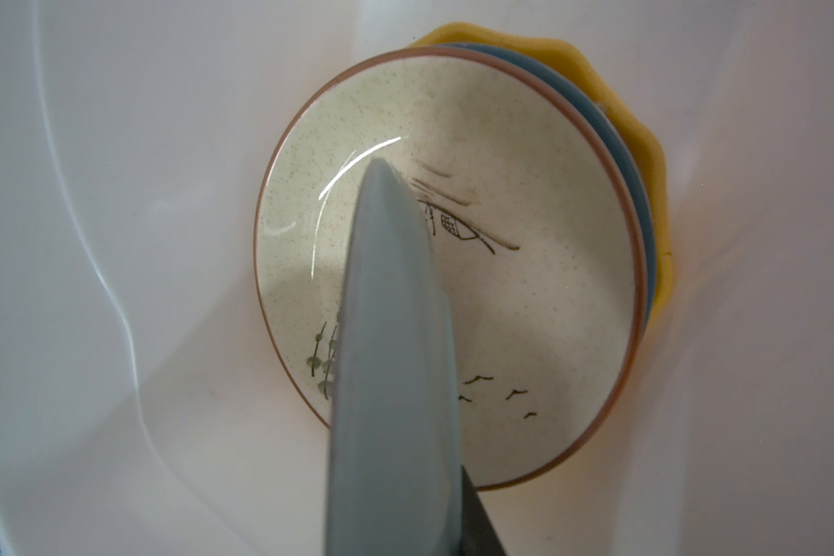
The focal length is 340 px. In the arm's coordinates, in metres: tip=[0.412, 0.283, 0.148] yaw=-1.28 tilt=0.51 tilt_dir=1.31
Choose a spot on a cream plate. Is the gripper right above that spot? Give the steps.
Cream plate: at (509, 171)
Going straight down, the gripper lands at: (478, 373)
Offset right in the image ≈ 0.011 m
Offset up in the image ≈ 0.085 m
Image right, in the arm's axes = (cos(yaw), sin(yaw)) = (cos(-1.28), sin(-1.28)) = (0.287, -0.958)
Image up, in the arm's axes = (-sin(yaw), cos(yaw)) = (0.958, 0.287)
Move = offset right × image right + offset up × image up = 0.011 × (0.287, -0.958) + 0.085 × (0.958, 0.287) = (0.085, 0.014) m
Goal = tip + move = (0.412, 0.283) + (0.085, 0.014) = (0.497, 0.297) m
Length of the move = √(0.085² + 0.014²) = 0.086 m
Lined up (within 0.02 m)? 0.086 ≥ 0.02, so no
